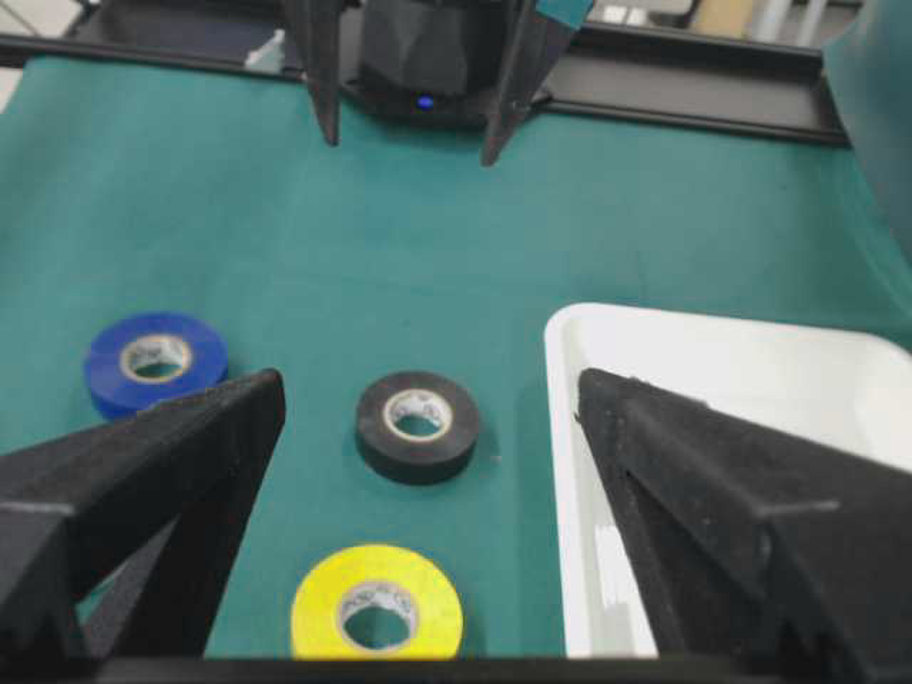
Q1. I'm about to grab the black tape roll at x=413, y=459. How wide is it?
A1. 6.3cm

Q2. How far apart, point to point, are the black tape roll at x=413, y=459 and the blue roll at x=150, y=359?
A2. 16.1cm

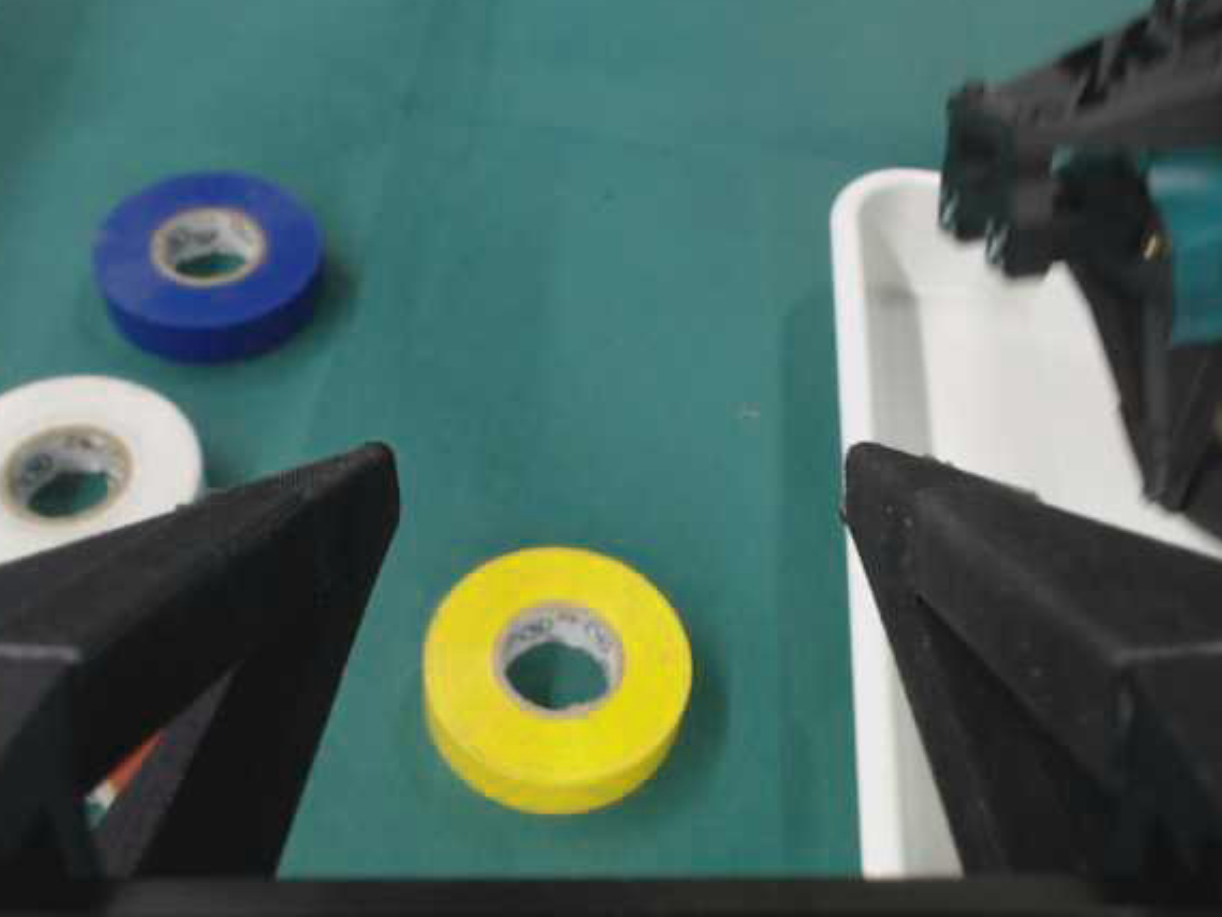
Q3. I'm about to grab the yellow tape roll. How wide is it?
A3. 7.1cm

